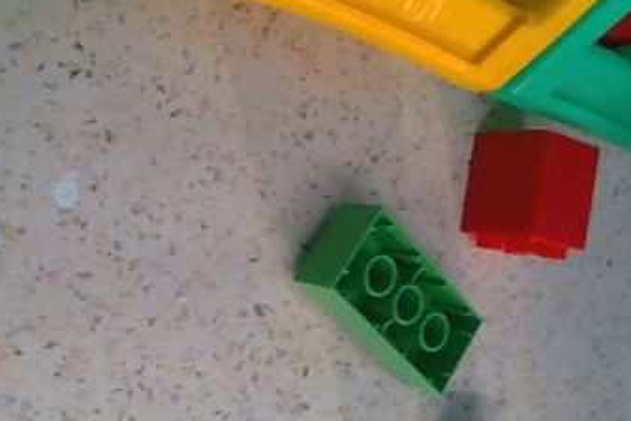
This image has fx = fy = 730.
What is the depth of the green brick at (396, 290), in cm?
23.7
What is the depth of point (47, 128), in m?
0.193
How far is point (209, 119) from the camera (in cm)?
21.8
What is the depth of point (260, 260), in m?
0.231
